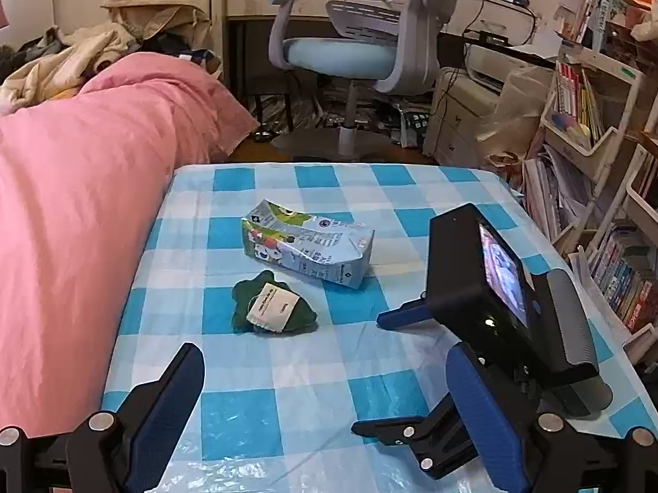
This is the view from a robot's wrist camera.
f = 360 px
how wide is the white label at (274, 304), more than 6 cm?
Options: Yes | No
No
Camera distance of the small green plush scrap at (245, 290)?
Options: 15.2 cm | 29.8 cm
29.8 cm
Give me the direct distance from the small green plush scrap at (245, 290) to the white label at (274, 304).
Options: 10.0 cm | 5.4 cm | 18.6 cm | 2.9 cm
2.9 cm
